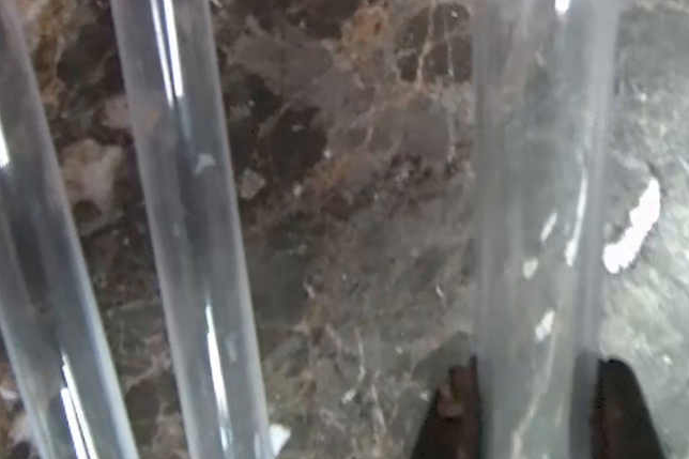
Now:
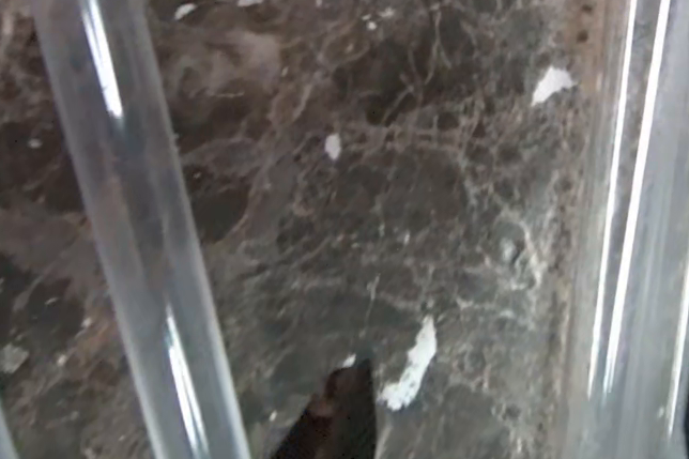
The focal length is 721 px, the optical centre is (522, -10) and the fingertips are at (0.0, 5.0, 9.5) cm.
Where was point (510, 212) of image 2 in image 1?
out of view
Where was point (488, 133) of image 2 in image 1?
out of view
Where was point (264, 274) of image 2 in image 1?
[513, 122]
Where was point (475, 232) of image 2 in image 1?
out of view
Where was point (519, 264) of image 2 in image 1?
out of view
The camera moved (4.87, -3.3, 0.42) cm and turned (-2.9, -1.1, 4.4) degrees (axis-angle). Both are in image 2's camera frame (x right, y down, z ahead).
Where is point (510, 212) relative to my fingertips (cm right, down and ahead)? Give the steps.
Same point in image 1: out of view, so can't triangulate
Depth ≈ 13.4 cm
Right of the camera ≈ -0.2 cm
Down from the camera ≈ 3.9 cm
Offset = (right, down, depth) − fingertips = (-0.2, 3.9, 13.4) − (0.0, 5.0, 9.5) = (-0.2, -1.1, 3.9) cm
Between the fingers? no
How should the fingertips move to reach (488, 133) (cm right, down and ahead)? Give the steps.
Same point in image 1: out of view, so can't triangulate
Depth ≈ 13.2 cm
Right of the camera ≈ -0.6 cm
Down from the camera ≈ 2.4 cm
Offset = (right, down, depth) − fingertips = (-0.6, 2.4, 13.2) − (0.0, 5.0, 9.5) = (-0.6, -2.6, 3.7) cm
Between the fingers? no
